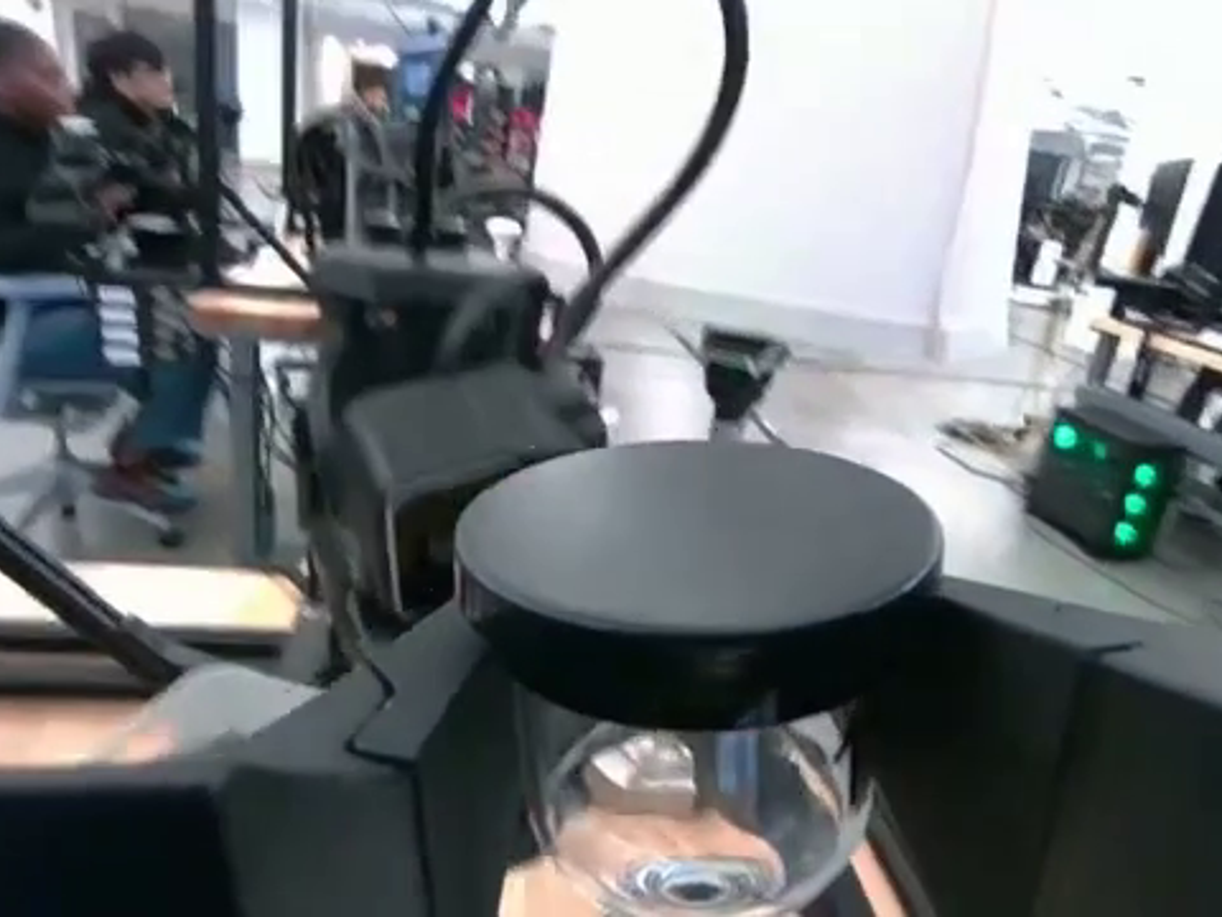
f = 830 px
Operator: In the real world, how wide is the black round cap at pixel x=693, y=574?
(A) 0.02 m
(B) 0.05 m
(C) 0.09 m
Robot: B
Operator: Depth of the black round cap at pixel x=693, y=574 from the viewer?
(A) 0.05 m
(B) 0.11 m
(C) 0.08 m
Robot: C
